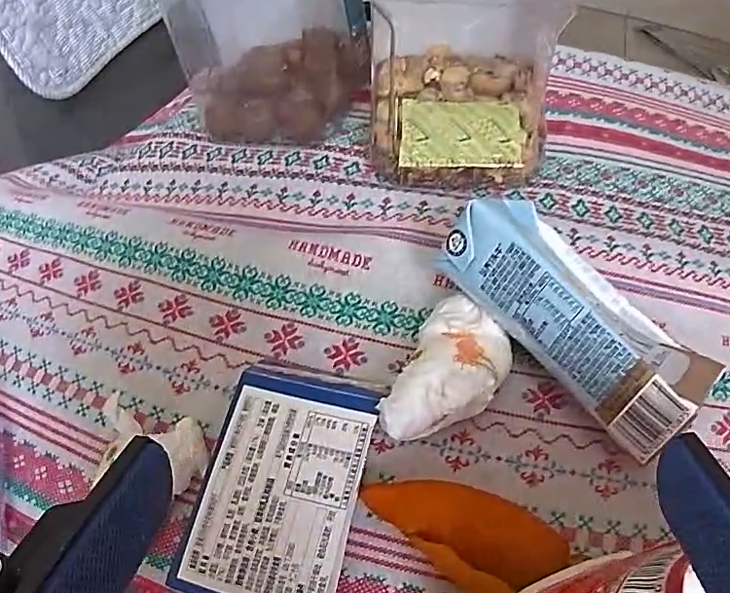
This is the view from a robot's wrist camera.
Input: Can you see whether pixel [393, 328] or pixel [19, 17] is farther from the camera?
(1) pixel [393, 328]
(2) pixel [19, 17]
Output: 2
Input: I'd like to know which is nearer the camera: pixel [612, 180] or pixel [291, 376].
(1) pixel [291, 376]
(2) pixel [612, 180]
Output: 1
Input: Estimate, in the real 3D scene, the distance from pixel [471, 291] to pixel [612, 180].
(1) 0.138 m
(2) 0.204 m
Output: 1
